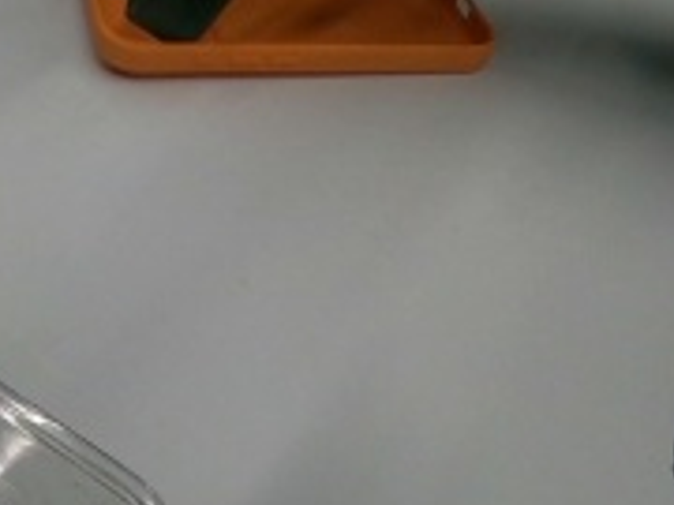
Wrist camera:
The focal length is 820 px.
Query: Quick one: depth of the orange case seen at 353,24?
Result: roughly 327 mm
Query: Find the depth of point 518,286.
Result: roughly 253 mm
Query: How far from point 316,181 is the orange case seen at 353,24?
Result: roughly 95 mm
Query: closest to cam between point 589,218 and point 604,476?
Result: point 604,476
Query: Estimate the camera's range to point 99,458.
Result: roughly 179 mm
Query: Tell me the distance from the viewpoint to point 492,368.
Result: roughly 229 mm
